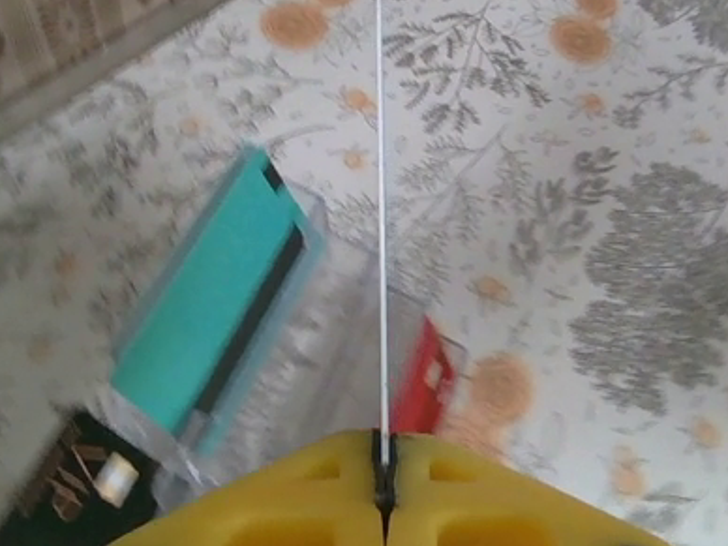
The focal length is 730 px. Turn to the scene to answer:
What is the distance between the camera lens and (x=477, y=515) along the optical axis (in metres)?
0.072

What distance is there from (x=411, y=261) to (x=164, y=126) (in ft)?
0.492

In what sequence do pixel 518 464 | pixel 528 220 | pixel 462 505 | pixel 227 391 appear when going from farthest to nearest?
pixel 528 220
pixel 518 464
pixel 227 391
pixel 462 505

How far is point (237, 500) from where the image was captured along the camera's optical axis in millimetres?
75

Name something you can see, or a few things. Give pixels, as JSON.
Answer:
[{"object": "thin credit card", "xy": [381, 222]}]

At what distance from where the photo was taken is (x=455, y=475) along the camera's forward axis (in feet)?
0.265

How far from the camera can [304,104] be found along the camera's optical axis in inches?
15.83

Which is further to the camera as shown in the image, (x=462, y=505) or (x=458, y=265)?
(x=458, y=265)

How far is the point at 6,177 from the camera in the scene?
1.180 feet

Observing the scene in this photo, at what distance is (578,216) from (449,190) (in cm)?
7.1

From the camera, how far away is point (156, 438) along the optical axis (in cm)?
22.1

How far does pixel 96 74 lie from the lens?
1.309 ft

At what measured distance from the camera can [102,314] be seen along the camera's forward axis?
0.335 meters

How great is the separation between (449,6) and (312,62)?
10.3 centimetres

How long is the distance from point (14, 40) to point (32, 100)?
0.032 m

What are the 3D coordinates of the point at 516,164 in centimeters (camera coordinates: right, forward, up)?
(8.5, 40.1, 6.1)

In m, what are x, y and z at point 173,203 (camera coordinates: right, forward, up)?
(-0.095, 0.365, 0.035)

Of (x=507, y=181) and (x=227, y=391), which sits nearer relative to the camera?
(x=227, y=391)
